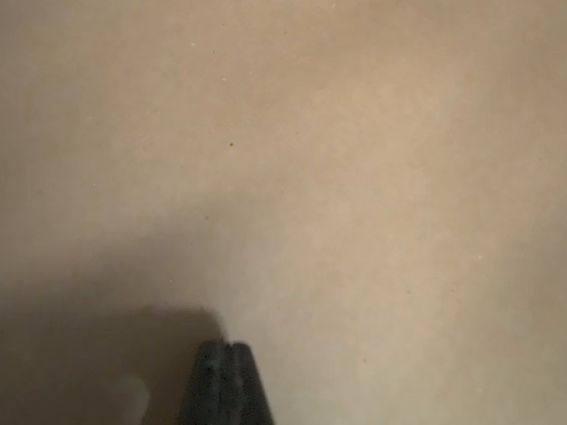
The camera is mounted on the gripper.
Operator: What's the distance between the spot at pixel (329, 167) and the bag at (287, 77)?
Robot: About 1.0 inches.
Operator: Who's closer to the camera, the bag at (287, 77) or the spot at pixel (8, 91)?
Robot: The spot at pixel (8, 91).
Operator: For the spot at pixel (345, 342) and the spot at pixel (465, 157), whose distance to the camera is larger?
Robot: The spot at pixel (465, 157).
